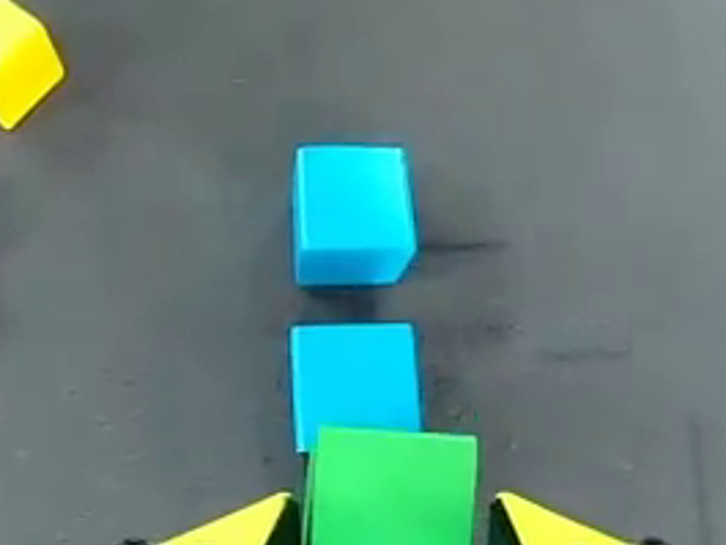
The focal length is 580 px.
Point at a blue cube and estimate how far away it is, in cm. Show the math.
Pixel: (352, 187)
Opposite edges: (294, 216), (412, 216)
Span in the image = 412 - 294 = 118 px
Physical span ≈ 3.0 cm
Distance = focal length · physical span / span in the image = 580 · 3.0 / 118 = 14.7 cm
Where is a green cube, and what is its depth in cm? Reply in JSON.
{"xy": [387, 491], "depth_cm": 10.0}
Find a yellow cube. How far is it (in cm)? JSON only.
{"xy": [4, 58], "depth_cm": 13.9}
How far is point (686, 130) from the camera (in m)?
0.222
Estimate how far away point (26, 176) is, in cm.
15.8
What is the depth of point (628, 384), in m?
0.181
